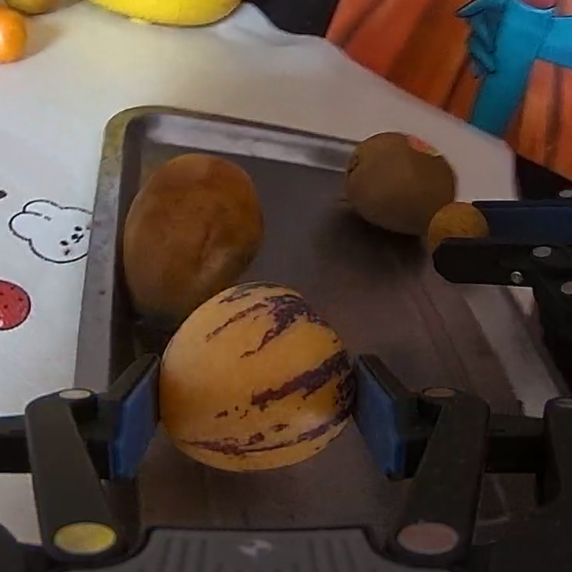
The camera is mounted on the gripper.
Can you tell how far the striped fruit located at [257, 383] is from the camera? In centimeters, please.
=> 13.1 cm.
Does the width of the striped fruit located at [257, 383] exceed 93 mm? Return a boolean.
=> False
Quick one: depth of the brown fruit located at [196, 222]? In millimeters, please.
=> 203 mm.
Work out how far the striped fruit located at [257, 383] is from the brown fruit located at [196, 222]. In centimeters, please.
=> 8.4 cm.
